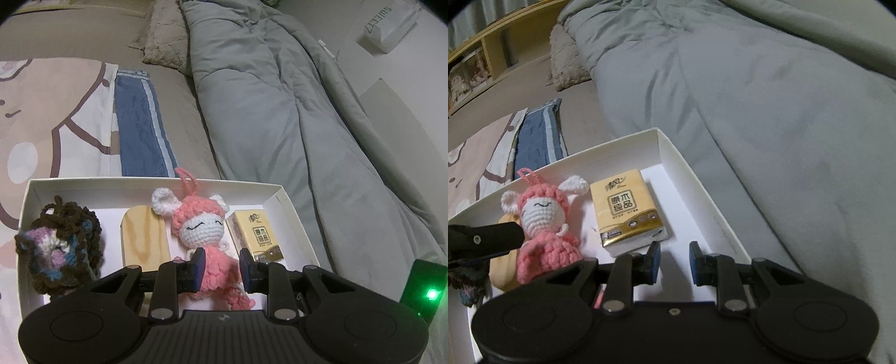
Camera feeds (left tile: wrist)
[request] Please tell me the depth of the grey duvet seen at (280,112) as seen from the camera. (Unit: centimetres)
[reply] 35.4 cm.
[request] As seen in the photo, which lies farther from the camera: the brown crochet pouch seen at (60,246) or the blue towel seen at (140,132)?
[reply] The blue towel.
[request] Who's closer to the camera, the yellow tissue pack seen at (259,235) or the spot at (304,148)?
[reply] The yellow tissue pack seen at (259,235).
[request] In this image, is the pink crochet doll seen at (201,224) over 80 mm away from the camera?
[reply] Yes.
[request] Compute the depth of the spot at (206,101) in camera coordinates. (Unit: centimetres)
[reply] 38.6 cm.
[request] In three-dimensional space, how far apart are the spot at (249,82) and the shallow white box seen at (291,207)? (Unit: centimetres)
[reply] 27.1 cm.
